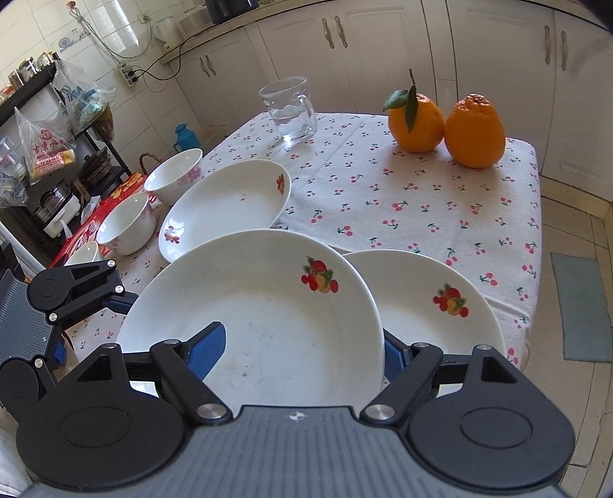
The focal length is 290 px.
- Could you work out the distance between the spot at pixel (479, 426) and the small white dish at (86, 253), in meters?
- around 0.491 meters
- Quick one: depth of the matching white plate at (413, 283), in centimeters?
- around 20.6 centimeters
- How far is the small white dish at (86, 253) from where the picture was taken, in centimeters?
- around 36.0 centimeters
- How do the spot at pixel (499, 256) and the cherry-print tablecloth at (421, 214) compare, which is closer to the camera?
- the spot at pixel (499, 256)
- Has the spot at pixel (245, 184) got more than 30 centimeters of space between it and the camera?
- yep
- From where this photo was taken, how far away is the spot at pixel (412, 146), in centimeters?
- around 32.1 centimeters
